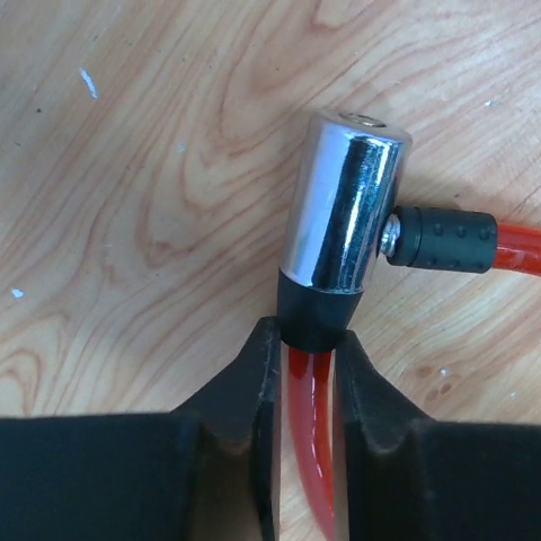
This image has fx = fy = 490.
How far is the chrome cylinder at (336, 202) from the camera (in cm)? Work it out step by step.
Actual size ~ 2.3 cm
Edges: (296, 190), (387, 217)
Size in pixels = sqrt((387 - 296)**2 + (217 - 190)**2) = 95 px
Depth = focal length * actual size / size in pixels = 490 * 2.3 / 95 = 11.9 cm
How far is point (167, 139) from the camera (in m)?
0.125
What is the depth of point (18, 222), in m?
0.131
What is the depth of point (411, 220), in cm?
12.7
